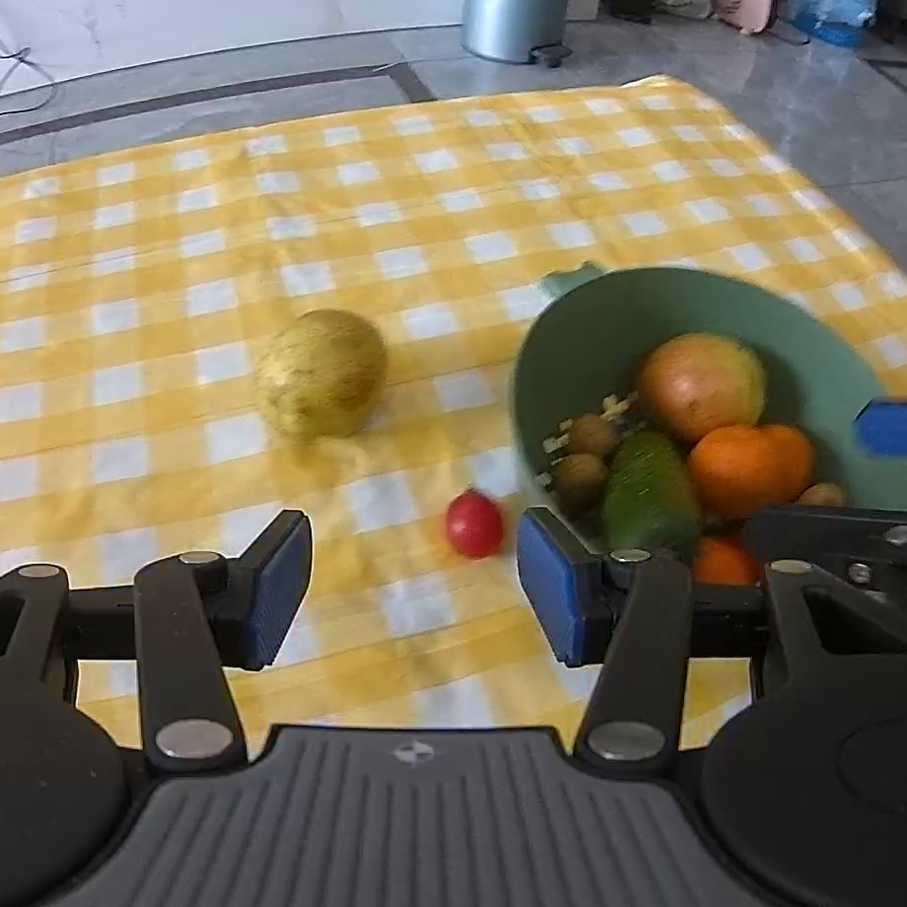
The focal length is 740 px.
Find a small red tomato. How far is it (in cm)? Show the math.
Pixel: (474, 523)
Edges: (474, 489), (474, 559)
Size in the image = 559 - 489 = 70 px
Physical size ≈ 3.2 cm
Distance = focal length * physical size / size in the image = 740 * 3.2 / 70 = 33.8 cm
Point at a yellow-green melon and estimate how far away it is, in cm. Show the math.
Pixel: (323, 374)
Edges: (261, 396), (388, 354)
Size in the image = sqrt((388 - 261)^2 + (396 - 354)^2) = 134 px
Physical size ≈ 6.4 cm
Distance = focal length * physical size / size in the image = 740 * 6.4 / 134 = 35.3 cm
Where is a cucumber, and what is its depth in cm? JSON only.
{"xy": [652, 494], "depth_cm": 25.3}
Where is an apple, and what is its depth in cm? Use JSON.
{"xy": [703, 385], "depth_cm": 32.8}
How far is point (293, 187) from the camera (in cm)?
52.5
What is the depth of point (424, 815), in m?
0.051
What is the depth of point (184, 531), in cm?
33.0
